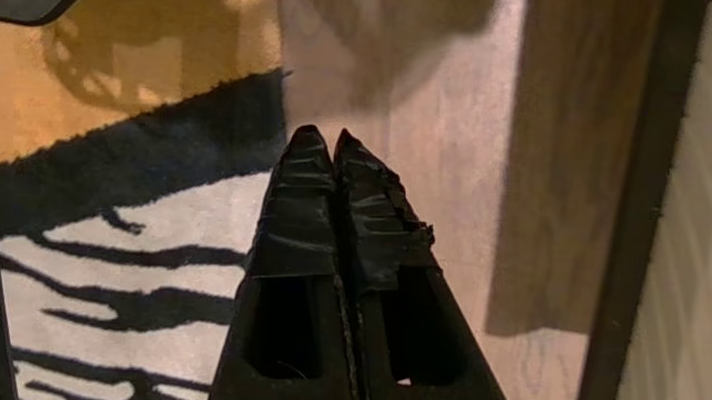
(1) how far away is the spot at (68, 207) from the camera in this shot
[inches] No need to be exact. Number only.
Solution: 28
(2) Which sits further from the lens, the spot at (42, 68) or the spot at (687, 248)?
Solution: spot at (42, 68)
(3) So how far away from us is the spot at (654, 14) in this picture? [inches] No need to be exact. Number only.
Solution: 20
(4) the camera and the spot at (582, 241) more than 10 in apart?
Solution: Yes
(5) How far away does the spot at (232, 55) sit from the point where this was shot? [inches] No need to be exact. Number only.
Solution: 23
(6) dist the spot at (654, 14) to the spot at (687, 248)? [inches] No need to be exact. Number only.
Solution: 6
(7) how far away is the spot at (330, 42) from the camera in this shot
[inches] No need to be exact. Number only.
Solution: 23
(8) What is the distance between the spot at (42, 68) and the spot at (68, 207), measured point to point? [inches] No need to be exact. Number only.
Solution: 6
